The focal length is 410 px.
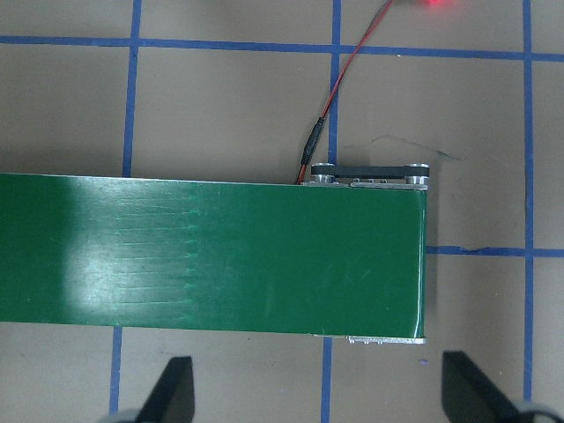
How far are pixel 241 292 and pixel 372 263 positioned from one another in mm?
137

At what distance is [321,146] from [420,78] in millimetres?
146

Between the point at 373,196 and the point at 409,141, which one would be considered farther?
the point at 409,141

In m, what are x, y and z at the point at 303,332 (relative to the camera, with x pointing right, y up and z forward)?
(0.018, -0.123, 0.411)

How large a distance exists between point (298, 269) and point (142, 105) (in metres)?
0.27

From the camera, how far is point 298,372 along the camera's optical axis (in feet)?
1.55

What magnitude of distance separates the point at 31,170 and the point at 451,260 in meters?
0.51

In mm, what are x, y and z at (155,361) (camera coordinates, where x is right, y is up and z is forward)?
(-150, -174, 470)

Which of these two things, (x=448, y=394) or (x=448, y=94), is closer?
(x=448, y=394)

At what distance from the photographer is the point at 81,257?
0.41 m

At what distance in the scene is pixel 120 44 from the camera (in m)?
0.48

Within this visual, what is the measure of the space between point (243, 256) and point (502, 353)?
329 mm

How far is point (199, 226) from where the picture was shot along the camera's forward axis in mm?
415

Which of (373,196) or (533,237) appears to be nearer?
(373,196)

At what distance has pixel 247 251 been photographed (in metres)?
0.41

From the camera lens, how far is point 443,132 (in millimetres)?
487

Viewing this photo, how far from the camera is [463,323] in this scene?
48.0 centimetres

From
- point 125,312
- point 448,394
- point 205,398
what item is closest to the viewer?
point 448,394

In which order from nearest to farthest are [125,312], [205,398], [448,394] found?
[448,394] < [125,312] < [205,398]

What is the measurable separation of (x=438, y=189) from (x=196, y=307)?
30.7 cm

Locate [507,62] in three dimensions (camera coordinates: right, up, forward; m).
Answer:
(0.268, 0.180, 0.491)

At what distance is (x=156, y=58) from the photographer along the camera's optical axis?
48.2cm

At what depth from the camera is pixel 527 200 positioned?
48.7 centimetres
